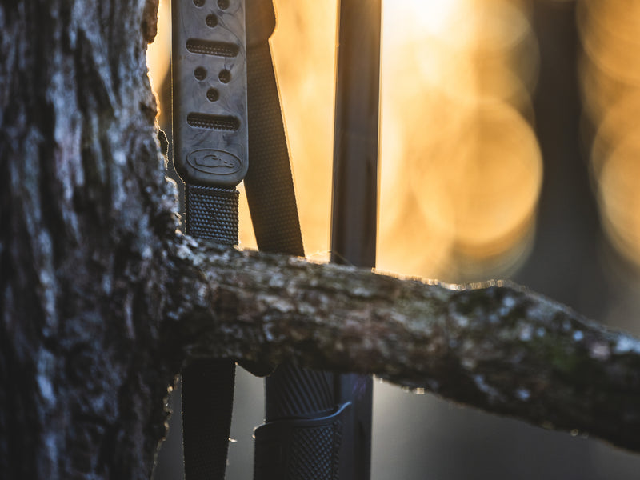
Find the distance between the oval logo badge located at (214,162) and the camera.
The camera is 43.4 cm from the oval logo badge located at (214,162).
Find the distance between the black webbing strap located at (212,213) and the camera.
The camera is 43.5 cm from the black webbing strap located at (212,213).
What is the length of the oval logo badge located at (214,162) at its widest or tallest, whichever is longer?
I'd say 2.7 cm.
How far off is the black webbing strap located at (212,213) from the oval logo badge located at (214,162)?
Roughly 2.5 cm.
